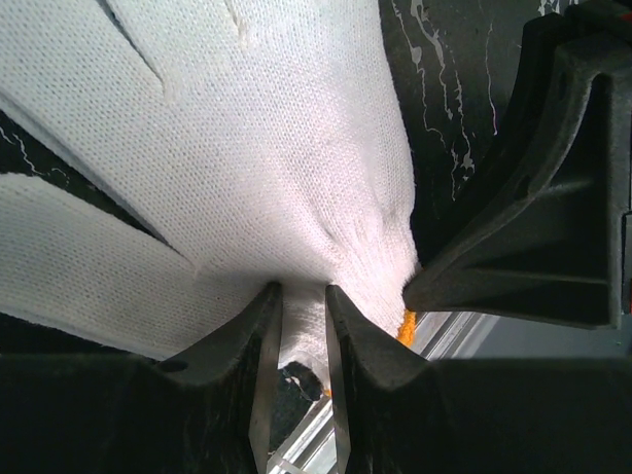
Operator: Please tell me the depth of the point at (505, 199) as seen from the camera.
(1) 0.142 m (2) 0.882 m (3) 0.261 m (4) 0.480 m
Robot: (1) 0.142 m
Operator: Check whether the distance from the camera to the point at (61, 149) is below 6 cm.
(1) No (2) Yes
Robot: (1) No
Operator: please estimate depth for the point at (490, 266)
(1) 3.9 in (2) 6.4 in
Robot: (2) 6.4 in
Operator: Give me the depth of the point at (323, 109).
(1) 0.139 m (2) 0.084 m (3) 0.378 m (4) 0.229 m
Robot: (1) 0.139 m
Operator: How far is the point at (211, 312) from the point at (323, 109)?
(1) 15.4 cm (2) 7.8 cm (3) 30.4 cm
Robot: (2) 7.8 cm
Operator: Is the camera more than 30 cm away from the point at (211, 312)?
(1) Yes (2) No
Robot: (2) No
